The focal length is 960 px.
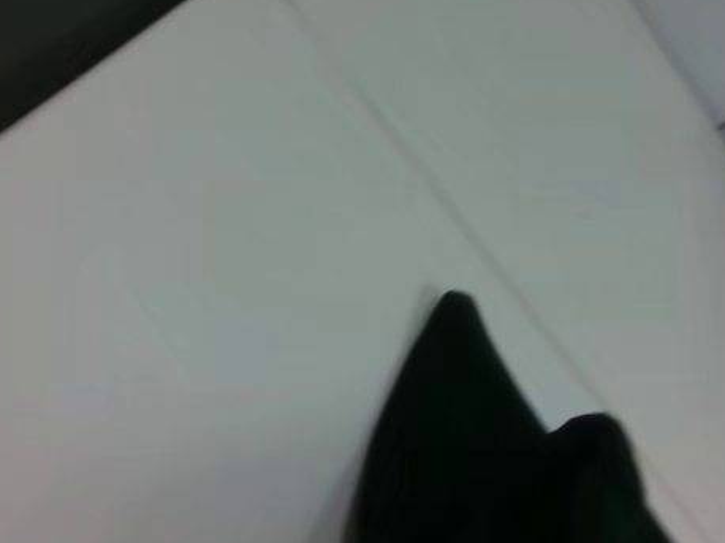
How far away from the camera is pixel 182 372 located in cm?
24.2

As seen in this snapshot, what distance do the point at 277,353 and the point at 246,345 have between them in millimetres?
13

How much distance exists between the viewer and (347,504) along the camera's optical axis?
0.887ft

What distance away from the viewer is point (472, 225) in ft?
1.390

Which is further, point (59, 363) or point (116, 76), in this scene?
point (116, 76)

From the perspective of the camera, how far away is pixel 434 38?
0.492 meters

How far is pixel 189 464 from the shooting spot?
0.755ft

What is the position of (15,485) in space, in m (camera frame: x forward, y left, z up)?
(0.190, 0.069, -0.043)

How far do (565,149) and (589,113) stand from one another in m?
0.089

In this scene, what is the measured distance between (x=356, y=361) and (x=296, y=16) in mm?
154

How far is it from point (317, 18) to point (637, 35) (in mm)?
576

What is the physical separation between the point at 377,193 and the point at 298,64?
0.058m

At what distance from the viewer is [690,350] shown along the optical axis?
1.907 ft

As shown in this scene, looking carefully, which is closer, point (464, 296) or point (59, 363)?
point (59, 363)

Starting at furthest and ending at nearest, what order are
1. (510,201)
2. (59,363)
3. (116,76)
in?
(510,201)
(116,76)
(59,363)

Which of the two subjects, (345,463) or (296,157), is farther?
(296,157)

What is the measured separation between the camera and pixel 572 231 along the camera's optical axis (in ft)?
1.701

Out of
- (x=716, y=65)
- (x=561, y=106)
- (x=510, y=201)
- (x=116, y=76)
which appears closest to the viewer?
(x=116, y=76)

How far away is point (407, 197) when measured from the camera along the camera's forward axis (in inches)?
15.19

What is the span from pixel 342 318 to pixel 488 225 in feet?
0.476

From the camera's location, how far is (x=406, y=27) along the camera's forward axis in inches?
18.43

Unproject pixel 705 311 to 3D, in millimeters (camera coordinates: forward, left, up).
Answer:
(645, -221, -26)

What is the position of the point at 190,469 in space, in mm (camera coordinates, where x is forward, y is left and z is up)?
(230, 41, -47)
